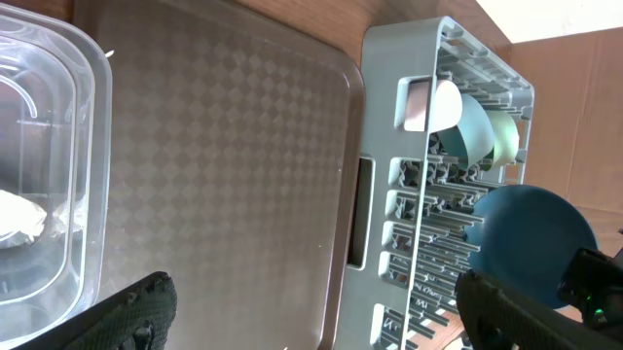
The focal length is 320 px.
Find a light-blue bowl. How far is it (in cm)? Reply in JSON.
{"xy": [471, 137], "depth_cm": 43.6}
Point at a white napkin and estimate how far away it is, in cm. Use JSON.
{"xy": [18, 216], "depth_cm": 18.2}
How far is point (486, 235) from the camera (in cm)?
46.5
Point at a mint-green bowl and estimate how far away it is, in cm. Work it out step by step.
Location: (507, 137)
Edge pixels: (499, 167), (504, 111)
Apparent span = √((504 - 499)² + (167 - 111)²) = 56 px
Real span ≈ 9.9 cm
Depth = focal length · real span / apparent span = 320 · 9.9 / 56 = 56.6 cm
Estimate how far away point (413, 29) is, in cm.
37.3
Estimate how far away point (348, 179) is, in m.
0.415
